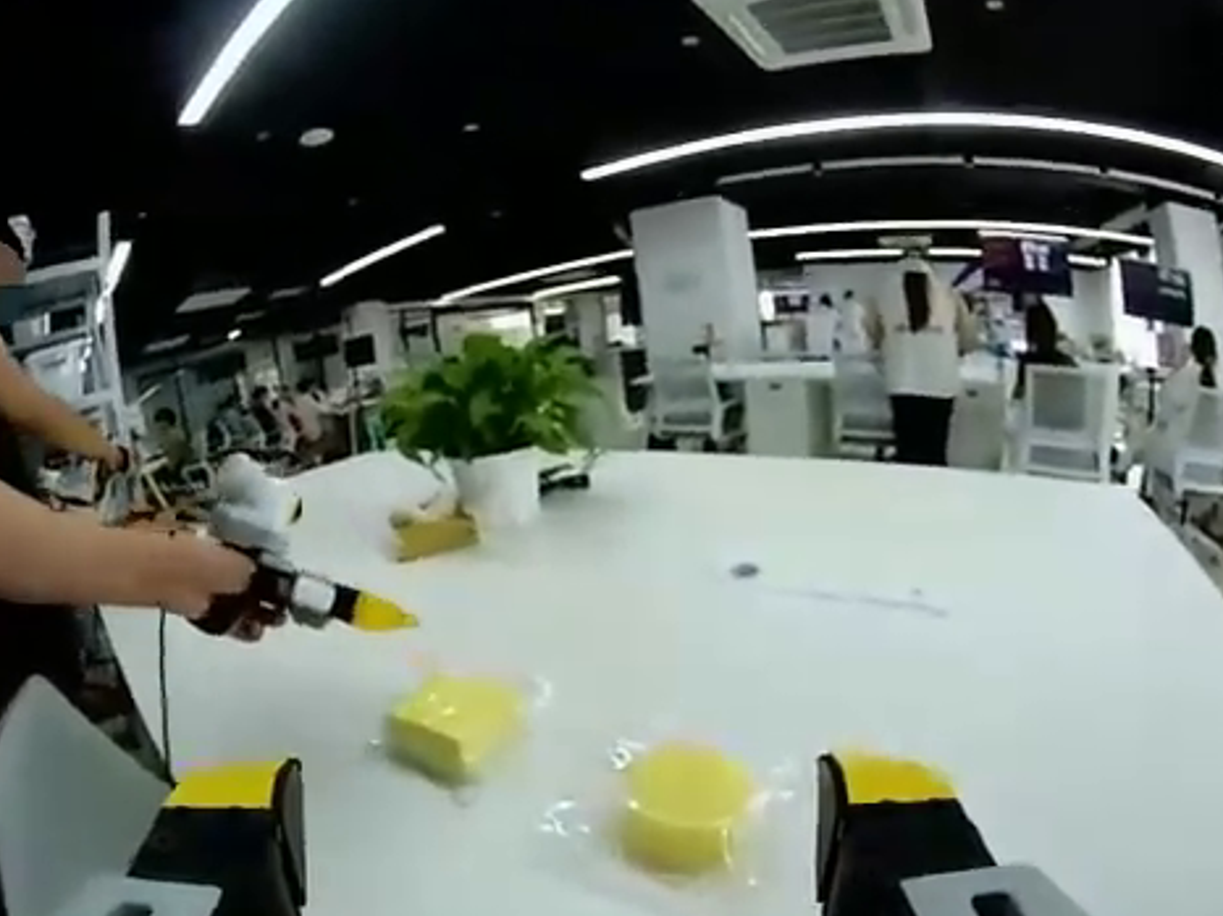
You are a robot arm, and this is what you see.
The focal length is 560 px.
Q1. what move in the camera's directions, left/right, up/down and forward/back, gets the round yellow block at [691, 793] to where the plant at [486, 400] is? Use centimeters.
A1. Left 18.2 cm; up 33.7 cm; forward 52.5 cm

Q2. In this gripper camera view, is the plant narrow enough to fit between fingers that open to 9 cm? Return a boolean.
A2. False

